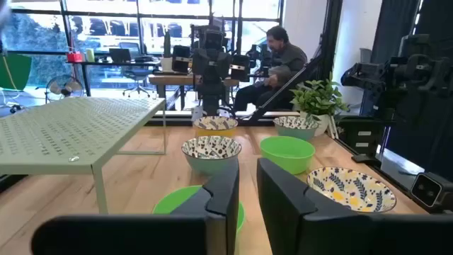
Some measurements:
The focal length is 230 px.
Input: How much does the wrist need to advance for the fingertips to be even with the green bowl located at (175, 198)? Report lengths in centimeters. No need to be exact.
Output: About 19 centimeters.
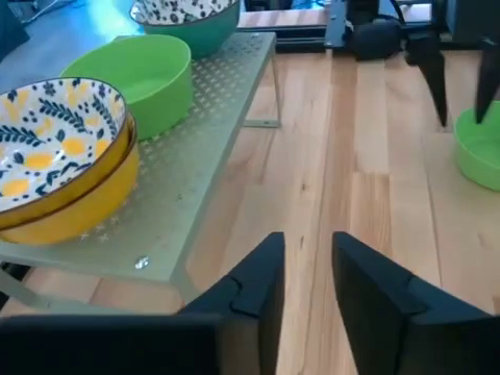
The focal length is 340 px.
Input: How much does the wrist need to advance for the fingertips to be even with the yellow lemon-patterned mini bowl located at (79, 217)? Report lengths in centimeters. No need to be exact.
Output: About 8 centimeters.
